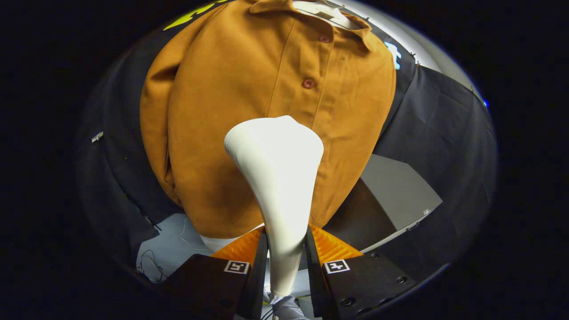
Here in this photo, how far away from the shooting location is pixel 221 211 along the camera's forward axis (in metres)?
0.221

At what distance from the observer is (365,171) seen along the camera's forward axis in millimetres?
317

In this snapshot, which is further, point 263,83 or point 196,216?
point 196,216

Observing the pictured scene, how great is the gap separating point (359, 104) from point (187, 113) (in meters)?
0.246

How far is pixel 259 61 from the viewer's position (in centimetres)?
12.3

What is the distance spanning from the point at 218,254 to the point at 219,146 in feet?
0.465

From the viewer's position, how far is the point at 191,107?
134 millimetres

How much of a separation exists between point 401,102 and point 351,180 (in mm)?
1084

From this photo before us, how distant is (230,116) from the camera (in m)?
0.154

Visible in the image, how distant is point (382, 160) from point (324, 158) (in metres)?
0.332

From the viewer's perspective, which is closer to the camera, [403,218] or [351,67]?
[351,67]

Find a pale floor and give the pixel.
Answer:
(166, 249)

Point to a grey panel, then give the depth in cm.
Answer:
(395, 195), 26.2 cm

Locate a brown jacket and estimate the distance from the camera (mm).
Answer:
[249, 98], 148 mm

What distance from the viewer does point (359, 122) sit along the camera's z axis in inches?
8.30

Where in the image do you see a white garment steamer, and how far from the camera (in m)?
(278, 178), 0.118 m

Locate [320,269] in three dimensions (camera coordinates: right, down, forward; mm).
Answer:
(21, 73, 66)

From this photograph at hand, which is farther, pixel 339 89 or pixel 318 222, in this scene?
pixel 318 222

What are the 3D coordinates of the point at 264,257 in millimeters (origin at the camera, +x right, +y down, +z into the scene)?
(-16, 77, 86)

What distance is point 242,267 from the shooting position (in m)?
0.062

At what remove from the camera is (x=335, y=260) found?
74 mm
